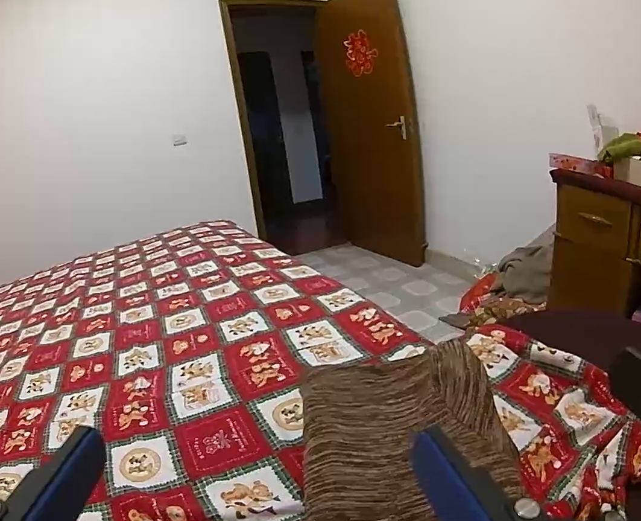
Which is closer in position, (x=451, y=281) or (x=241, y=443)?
(x=241, y=443)

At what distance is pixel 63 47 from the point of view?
1.678m

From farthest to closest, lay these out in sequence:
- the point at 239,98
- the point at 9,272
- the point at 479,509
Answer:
the point at 239,98 → the point at 9,272 → the point at 479,509

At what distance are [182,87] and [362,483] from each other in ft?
8.147

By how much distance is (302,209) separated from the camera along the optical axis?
12.076 ft

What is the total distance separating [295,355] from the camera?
498 mm

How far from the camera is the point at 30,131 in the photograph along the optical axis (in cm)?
168.3

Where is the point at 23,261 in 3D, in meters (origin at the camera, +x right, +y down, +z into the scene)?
(-1.832, -0.075, 1.775)

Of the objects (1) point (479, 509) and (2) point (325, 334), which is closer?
(1) point (479, 509)

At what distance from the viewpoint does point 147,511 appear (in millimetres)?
256

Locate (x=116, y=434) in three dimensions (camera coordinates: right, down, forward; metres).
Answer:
(-0.242, 0.205, 0.359)

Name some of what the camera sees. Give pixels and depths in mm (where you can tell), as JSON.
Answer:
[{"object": "red teddy-bear bedspread", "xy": [121, 372]}, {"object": "brown striped knit garment", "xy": [378, 475], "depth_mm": 245}]

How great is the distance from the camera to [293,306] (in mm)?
649

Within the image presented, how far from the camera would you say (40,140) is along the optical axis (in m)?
1.734

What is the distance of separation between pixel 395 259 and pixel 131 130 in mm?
2120

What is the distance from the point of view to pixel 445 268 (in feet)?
8.278

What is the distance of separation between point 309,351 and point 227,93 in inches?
89.21

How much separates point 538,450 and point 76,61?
8.842 feet
